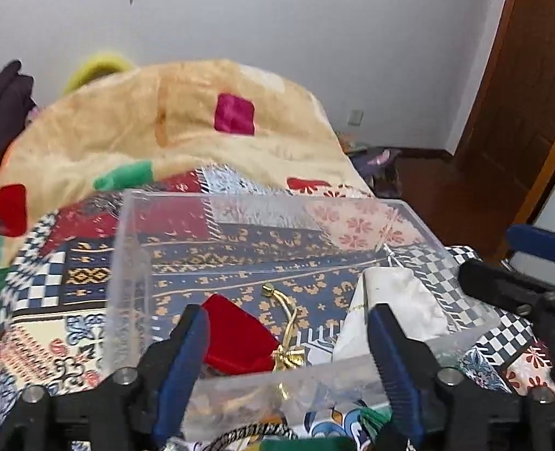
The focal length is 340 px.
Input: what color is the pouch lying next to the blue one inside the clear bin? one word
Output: white
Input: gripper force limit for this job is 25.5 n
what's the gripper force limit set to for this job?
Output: the gripper force limit is 25.5 n.
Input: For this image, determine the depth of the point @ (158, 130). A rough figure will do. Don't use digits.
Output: fifty-eight centimetres
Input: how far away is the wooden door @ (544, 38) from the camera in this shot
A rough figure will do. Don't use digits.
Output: one hundred twenty-two centimetres
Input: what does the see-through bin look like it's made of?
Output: clear plastic
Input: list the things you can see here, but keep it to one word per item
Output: bin, pouches, fabric, gripper, wall, wood
